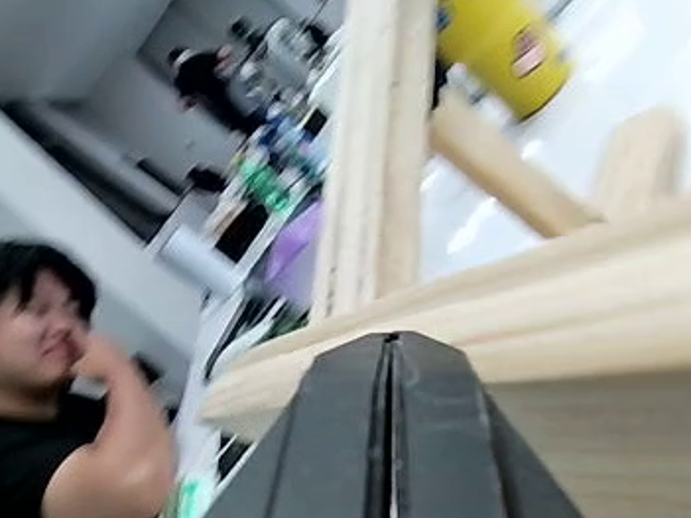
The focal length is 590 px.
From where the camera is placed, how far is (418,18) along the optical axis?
22.7 centimetres

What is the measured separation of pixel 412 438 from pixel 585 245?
5.0 cm

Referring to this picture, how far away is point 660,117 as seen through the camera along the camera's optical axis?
30.2cm

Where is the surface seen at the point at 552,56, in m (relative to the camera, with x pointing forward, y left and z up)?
(0.490, -0.168, 0.163)

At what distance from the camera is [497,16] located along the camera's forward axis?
474 mm

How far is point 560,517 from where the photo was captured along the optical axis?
0.192ft

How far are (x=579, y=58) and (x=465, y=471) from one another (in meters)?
0.504

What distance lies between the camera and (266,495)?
63 mm

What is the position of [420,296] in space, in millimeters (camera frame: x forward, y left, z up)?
(134, -17, -9)

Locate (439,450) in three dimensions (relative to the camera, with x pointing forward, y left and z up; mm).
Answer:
(66, -11, -22)

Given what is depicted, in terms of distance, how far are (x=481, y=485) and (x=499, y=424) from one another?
11 millimetres

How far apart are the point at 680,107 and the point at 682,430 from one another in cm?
29.8

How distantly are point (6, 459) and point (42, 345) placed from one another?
15.4cm

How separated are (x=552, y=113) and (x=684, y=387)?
1.424 feet

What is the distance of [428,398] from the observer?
7.4 centimetres

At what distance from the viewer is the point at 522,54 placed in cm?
48.5

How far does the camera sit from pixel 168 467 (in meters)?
0.748

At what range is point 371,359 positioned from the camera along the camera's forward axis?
8.6cm
